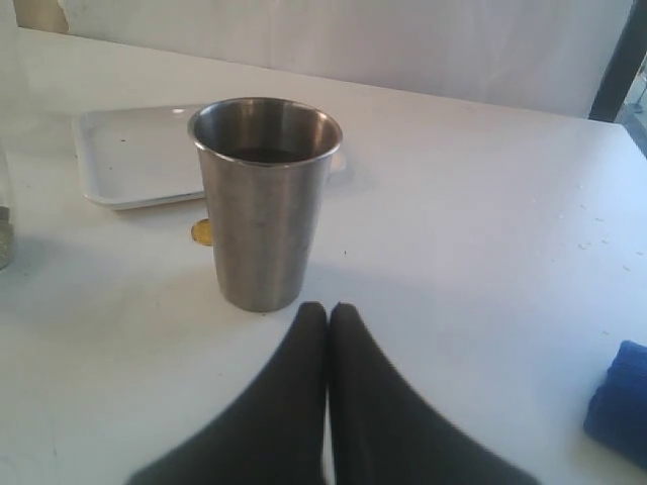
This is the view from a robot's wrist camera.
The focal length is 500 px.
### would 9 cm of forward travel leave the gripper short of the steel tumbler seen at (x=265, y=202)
yes

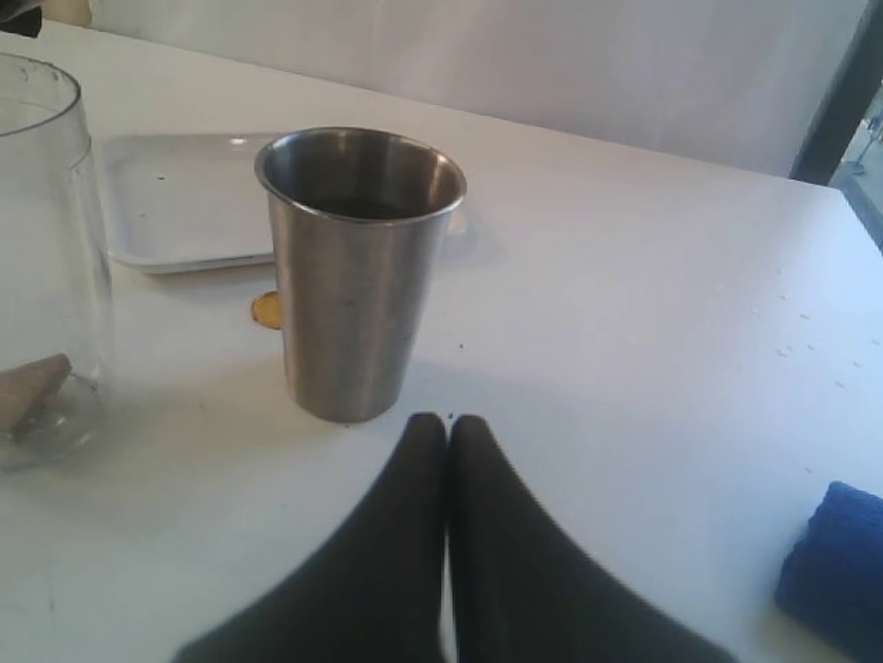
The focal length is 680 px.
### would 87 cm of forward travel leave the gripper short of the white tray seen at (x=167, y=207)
no

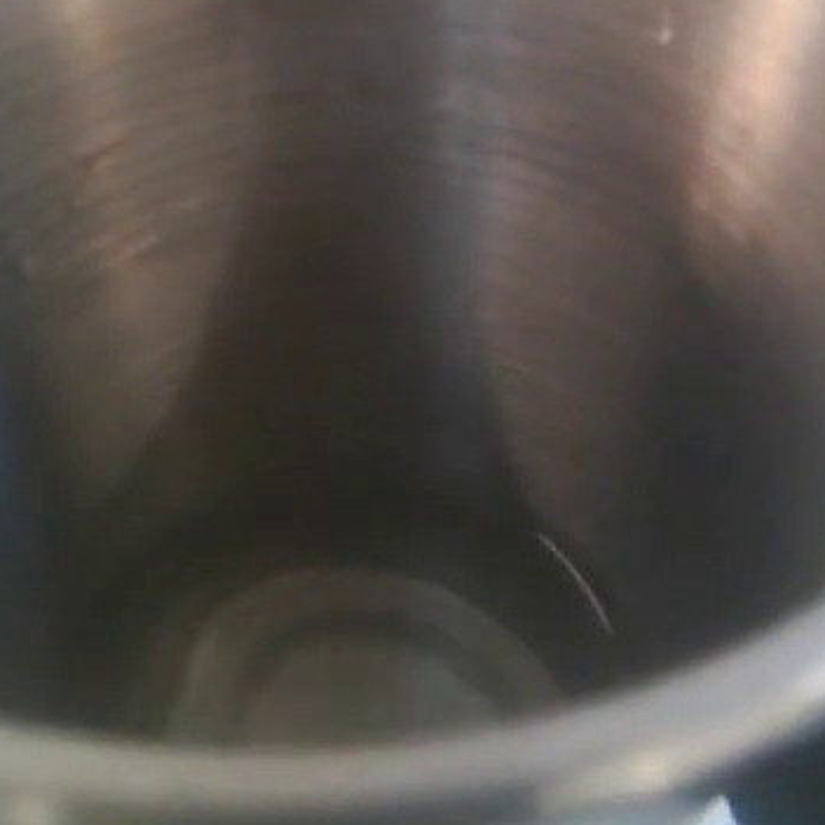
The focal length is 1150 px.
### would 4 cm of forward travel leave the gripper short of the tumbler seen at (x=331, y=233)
no

